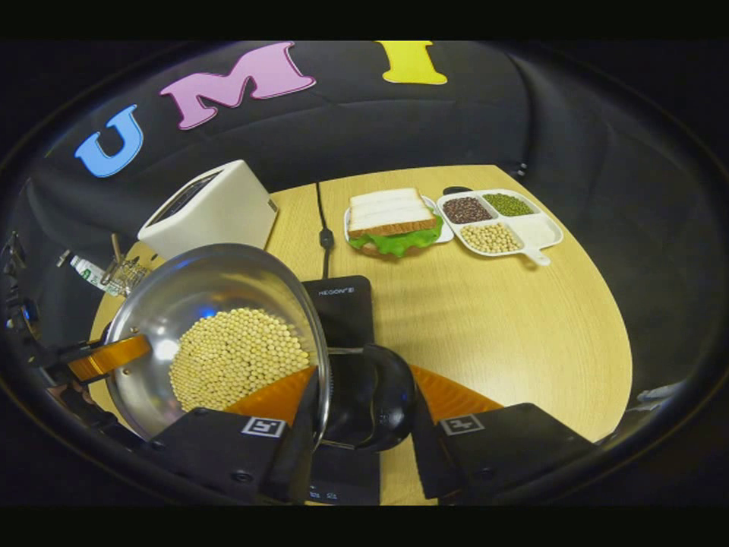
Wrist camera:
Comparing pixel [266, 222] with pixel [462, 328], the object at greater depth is pixel [266, 222].
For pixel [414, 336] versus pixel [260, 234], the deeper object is pixel [260, 234].
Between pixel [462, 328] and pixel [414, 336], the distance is 52 millimeters.
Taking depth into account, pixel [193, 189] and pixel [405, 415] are 408 millimeters apart.
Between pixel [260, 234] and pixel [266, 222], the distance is 32 millimeters.
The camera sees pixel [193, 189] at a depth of 255 millimeters.
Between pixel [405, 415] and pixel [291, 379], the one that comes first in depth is pixel [405, 415].
